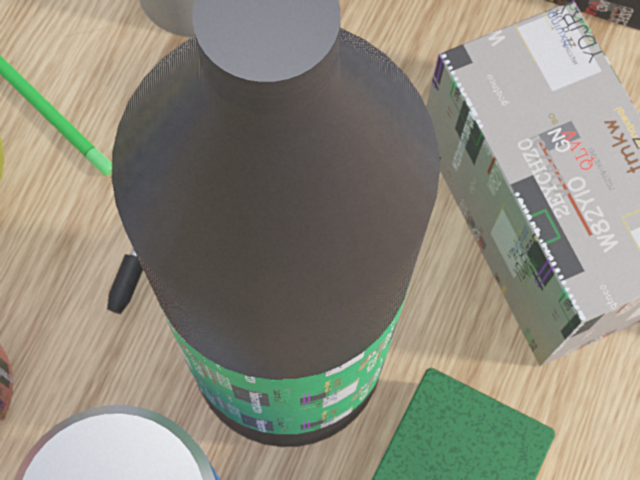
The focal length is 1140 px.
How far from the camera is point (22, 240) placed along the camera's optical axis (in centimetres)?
54.1

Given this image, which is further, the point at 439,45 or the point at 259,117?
the point at 439,45

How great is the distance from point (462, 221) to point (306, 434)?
0.441 feet

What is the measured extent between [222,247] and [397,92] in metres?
0.060

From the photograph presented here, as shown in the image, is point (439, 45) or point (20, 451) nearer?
point (20, 451)

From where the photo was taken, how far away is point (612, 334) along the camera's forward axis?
53.0cm

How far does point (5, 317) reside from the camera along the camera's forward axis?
20.82 inches

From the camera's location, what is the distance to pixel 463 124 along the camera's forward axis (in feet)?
1.602

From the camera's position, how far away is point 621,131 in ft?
1.547

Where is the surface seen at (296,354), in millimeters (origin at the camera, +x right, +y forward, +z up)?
(-7, 330, -33)

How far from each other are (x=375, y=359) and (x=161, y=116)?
0.161m

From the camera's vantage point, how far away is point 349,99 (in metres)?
0.258

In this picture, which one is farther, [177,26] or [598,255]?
[177,26]

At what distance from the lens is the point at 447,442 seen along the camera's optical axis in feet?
1.564

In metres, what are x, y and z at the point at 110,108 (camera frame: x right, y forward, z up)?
(-0.104, 0.563, 0.065)

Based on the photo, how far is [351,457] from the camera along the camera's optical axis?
511mm

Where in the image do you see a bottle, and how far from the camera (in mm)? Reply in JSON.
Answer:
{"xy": [278, 210], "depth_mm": 265}

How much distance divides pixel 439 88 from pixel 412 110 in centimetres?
21.0
